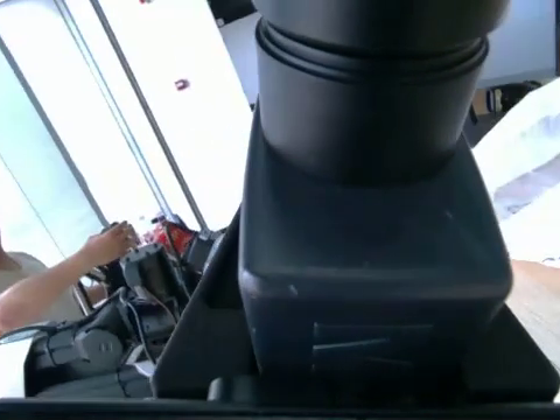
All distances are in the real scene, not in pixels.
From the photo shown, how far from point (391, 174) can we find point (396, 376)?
1.46 inches

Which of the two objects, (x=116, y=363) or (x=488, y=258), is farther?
(x=116, y=363)

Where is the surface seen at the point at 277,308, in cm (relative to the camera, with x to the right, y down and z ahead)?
(0.0, 1.4, 5.5)

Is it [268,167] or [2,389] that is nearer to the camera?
[268,167]

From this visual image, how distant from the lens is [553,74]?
628 mm

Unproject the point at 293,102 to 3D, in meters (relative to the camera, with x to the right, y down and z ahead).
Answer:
(0.002, -0.016, 0.057)

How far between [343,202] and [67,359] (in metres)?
0.506

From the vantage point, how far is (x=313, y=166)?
62mm

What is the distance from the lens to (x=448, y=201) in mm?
60

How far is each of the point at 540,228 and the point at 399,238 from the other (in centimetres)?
34.9

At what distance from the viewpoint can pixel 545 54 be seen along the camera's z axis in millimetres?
631

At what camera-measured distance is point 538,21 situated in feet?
2.076

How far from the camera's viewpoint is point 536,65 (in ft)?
2.138

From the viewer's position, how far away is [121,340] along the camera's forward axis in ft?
1.491

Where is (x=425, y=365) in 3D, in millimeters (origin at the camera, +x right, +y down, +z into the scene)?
(26, 28, 66)

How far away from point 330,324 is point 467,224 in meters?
0.026

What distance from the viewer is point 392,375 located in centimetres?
6.8

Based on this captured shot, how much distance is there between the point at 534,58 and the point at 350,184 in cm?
78.7

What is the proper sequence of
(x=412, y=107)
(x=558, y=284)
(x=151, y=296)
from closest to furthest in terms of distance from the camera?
(x=412, y=107) < (x=558, y=284) < (x=151, y=296)

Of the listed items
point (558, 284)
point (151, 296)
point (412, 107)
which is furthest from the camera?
point (151, 296)

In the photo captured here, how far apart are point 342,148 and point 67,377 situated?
52.4 cm

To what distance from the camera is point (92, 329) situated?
1.474ft
